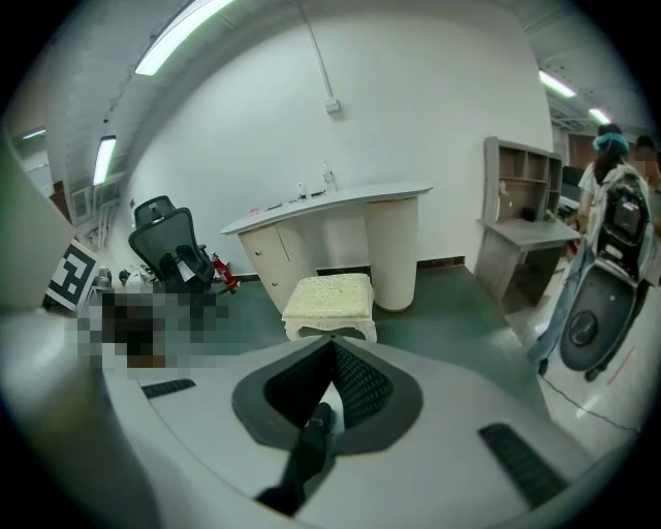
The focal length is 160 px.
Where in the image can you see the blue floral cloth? Not in this picture
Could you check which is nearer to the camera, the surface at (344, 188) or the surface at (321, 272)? surface at (344, 188)
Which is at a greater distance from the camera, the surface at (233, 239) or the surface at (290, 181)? surface at (233, 239)
